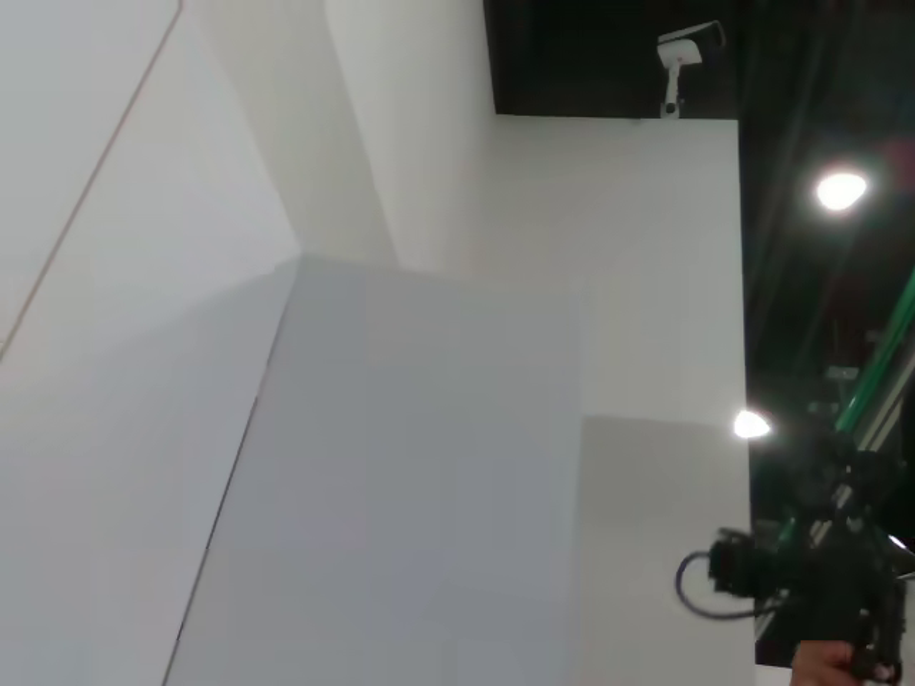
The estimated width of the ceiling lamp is 0.20 m.
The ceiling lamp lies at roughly 3.61 m from the camera.
